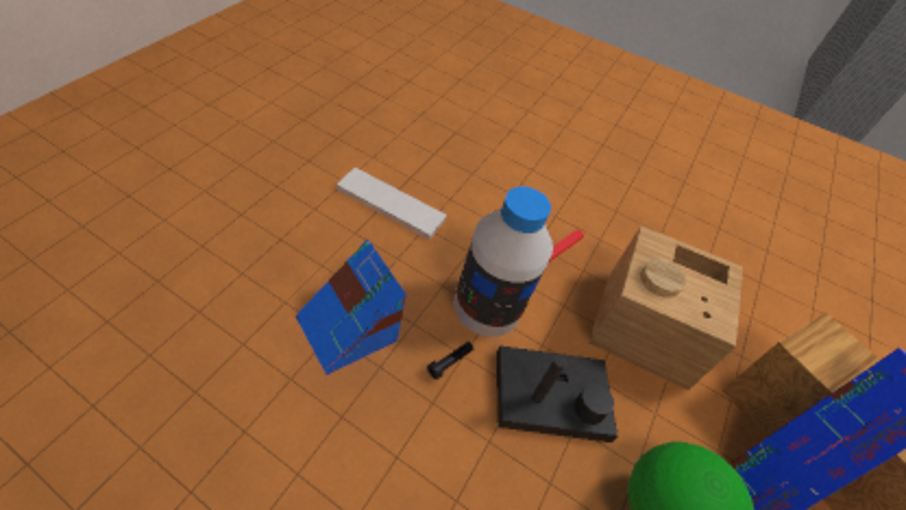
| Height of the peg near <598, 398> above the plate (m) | 0.017 meters |
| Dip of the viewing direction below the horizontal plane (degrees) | 50 deg |
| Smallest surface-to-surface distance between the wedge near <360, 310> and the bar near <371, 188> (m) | 0.076 meters |
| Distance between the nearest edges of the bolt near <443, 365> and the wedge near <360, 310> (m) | 0.031 meters |
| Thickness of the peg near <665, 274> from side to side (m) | 0.029 meters |
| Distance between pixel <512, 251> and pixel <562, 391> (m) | 0.113 meters |
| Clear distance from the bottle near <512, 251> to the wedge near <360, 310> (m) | 0.054 meters |
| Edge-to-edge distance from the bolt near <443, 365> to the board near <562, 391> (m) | 0.018 meters |
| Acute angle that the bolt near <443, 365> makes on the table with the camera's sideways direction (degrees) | 41 deg |
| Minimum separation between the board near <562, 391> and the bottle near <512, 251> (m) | 0.014 meters |
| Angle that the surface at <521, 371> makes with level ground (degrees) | 0 deg |
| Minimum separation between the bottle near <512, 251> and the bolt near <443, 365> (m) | 0.015 meters |
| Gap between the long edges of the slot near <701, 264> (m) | 0.020 meters |
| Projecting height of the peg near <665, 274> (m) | 0.008 meters |
